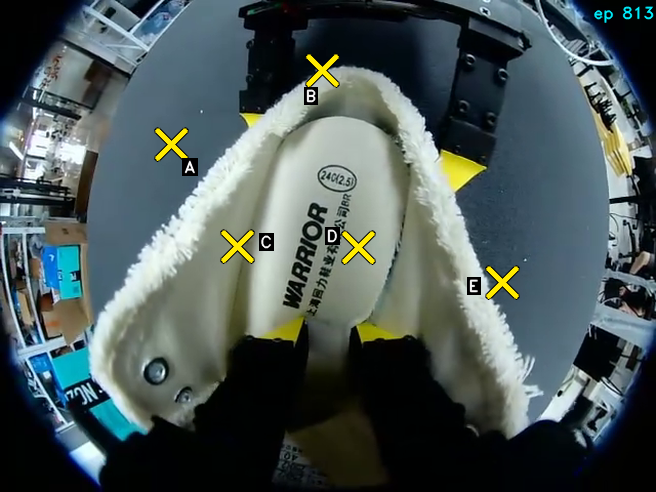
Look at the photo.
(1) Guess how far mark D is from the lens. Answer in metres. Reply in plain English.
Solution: That's 0.093 m.
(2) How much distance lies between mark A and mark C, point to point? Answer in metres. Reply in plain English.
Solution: Best guess: 0.141 m.
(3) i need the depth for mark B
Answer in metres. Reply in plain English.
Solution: The depth is 0.113 m.
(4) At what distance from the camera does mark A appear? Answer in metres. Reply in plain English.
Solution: The depth is 0.135 m.
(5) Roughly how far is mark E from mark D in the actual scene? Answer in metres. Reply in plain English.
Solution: About 0.098 m, straight-line.
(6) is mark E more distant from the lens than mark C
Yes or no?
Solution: yes
